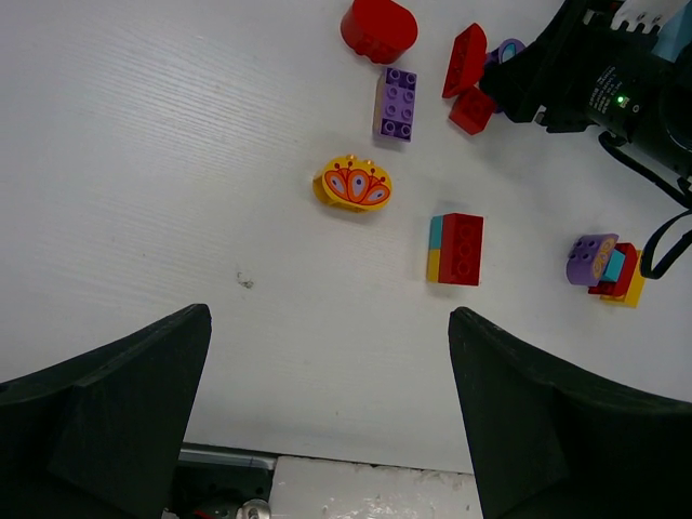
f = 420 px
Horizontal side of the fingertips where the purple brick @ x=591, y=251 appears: right
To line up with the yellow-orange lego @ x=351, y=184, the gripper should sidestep right.
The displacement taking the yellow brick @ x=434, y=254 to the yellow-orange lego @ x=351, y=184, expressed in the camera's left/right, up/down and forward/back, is 8 cm to the left, 6 cm up and 5 cm back.
